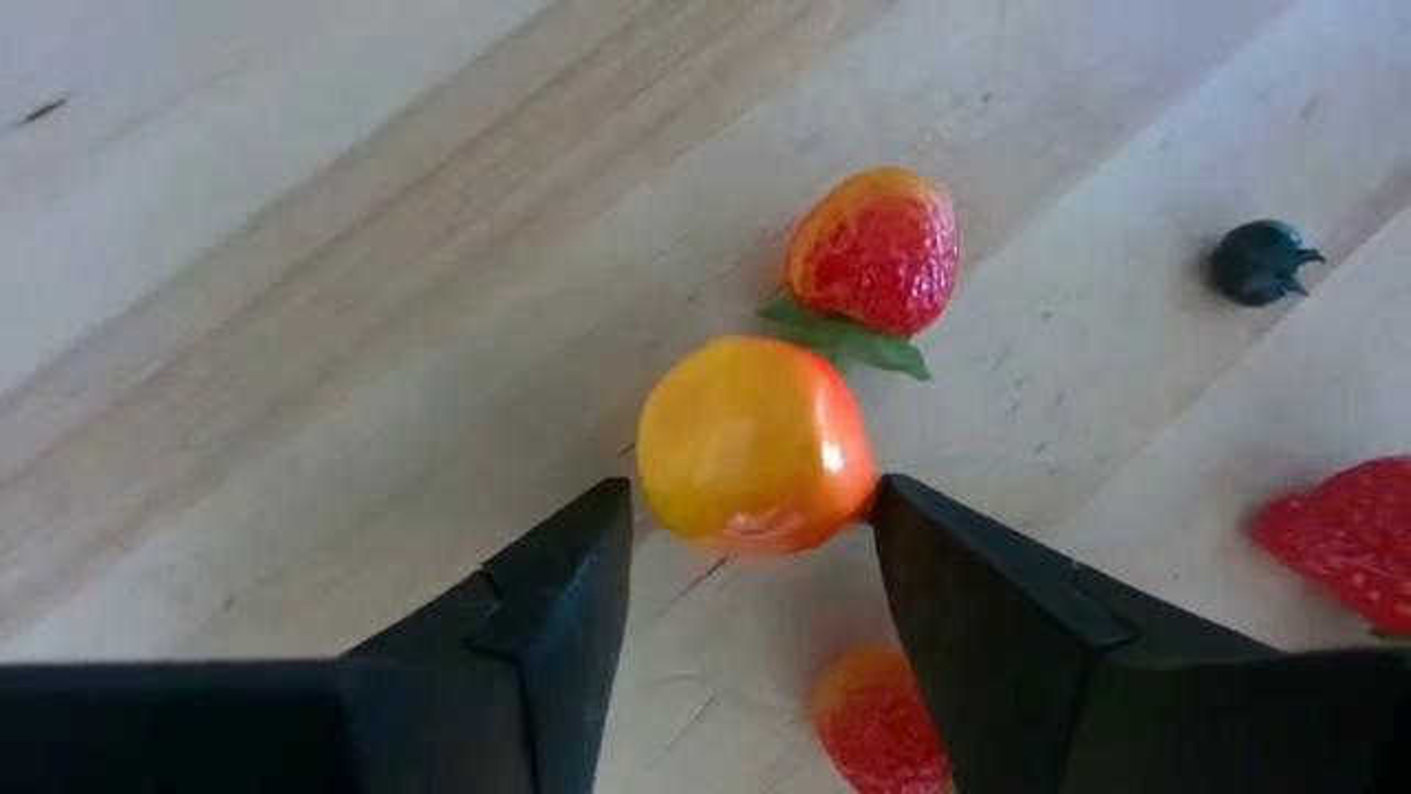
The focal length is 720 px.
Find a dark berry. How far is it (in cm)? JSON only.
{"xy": [1264, 261], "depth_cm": 12.6}
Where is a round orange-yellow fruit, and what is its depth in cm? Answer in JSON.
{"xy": [752, 444], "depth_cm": 9.7}
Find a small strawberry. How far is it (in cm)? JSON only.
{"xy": [876, 250], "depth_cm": 10.2}
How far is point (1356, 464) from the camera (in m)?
0.130
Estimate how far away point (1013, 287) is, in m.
0.124
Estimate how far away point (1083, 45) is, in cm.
12.7
